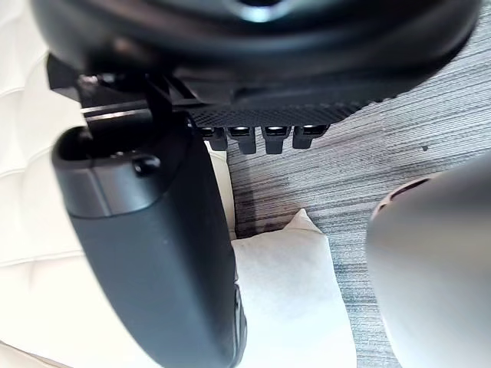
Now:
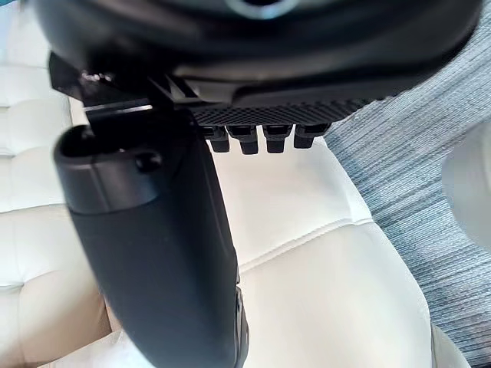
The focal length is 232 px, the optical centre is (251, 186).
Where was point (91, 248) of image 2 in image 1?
on the gripper
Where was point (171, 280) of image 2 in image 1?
on the gripper
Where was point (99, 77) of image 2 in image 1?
on the gripper
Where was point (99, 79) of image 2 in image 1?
on the gripper
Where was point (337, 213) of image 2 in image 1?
hidden
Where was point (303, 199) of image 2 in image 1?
hidden
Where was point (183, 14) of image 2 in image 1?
on the gripper
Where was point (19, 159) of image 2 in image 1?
out of view
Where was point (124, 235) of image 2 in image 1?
on the gripper
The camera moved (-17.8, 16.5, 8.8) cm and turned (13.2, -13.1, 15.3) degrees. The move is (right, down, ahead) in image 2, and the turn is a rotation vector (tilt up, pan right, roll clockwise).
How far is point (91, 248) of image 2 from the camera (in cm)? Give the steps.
Match in image 1: it moves with the camera, so can't triangulate
Estimated depth ≈ 4.8 cm
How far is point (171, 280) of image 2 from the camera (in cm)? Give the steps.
Match in image 1: it moves with the camera, so can't triangulate
Estimated depth ≈ 5.2 cm
